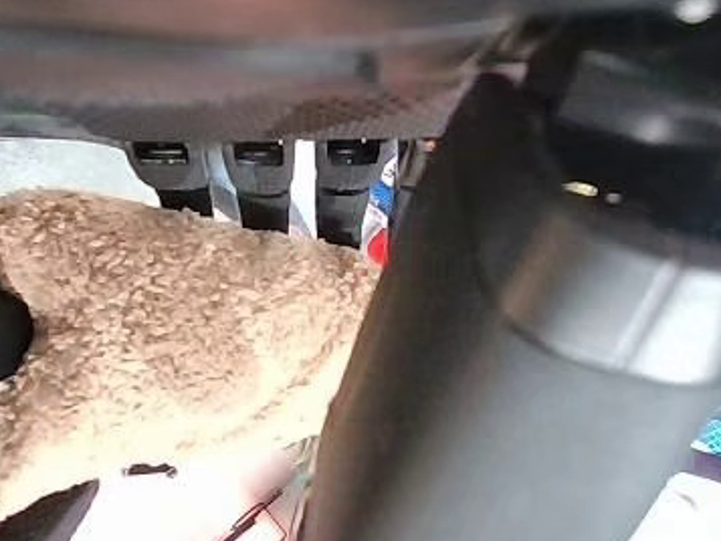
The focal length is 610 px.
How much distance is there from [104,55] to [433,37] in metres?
0.032

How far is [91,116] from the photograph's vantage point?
7.1 centimetres

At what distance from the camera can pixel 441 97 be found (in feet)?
0.240

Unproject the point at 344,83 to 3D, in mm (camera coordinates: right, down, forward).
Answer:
(-2, -20, 66)

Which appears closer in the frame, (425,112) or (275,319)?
(425,112)

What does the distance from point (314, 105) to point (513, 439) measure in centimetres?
4.3

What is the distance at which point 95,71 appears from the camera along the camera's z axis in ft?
0.202

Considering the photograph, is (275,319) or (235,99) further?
(275,319)

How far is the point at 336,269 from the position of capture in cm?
11.9

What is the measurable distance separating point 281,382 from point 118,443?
1.18 inches

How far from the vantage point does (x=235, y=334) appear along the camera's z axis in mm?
102

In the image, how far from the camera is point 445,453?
6.2 cm

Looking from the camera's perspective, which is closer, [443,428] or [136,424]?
[443,428]

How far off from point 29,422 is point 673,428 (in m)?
0.085

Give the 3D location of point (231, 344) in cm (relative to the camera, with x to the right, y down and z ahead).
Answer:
(-2.2, 1.3, 10.1)

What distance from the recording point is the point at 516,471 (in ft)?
0.201

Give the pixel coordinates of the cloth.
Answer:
(134, 338)

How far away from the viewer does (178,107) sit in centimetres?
6.8
